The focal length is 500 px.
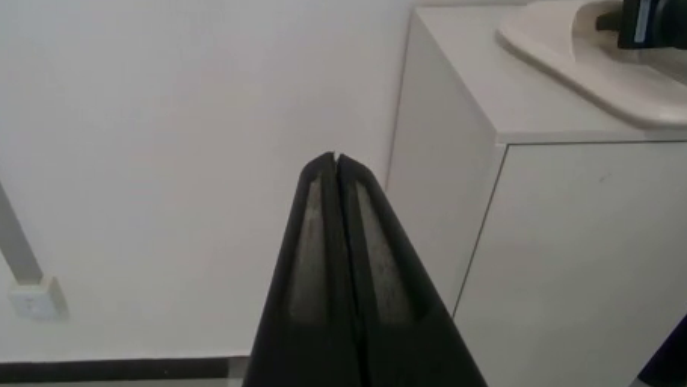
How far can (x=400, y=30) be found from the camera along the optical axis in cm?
53.6

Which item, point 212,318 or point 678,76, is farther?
point 212,318

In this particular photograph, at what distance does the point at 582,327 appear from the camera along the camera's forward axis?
47.9 centimetres

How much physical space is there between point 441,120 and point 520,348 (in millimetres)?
237

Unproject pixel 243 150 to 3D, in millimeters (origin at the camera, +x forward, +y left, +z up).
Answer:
(594, 123, 53)

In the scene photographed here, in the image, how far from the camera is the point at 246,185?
2.047ft

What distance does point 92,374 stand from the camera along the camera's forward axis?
0.796 m

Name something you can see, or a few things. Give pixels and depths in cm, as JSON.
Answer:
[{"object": "slippers", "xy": [613, 58], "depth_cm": 38.1}]

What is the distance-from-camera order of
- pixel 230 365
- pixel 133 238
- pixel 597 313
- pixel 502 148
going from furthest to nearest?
pixel 230 365 → pixel 133 238 → pixel 597 313 → pixel 502 148

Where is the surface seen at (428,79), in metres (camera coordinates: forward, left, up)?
(0.462, -0.077, 0.105)

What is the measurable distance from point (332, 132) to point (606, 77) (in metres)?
0.309

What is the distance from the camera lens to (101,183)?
0.589m

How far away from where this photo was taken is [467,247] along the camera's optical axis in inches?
14.82

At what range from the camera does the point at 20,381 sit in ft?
2.572

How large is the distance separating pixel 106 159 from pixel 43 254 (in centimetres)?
19.5

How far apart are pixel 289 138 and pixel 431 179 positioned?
0.205 m

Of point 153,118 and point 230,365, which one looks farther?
point 230,365

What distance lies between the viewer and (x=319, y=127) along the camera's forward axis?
1.935 feet
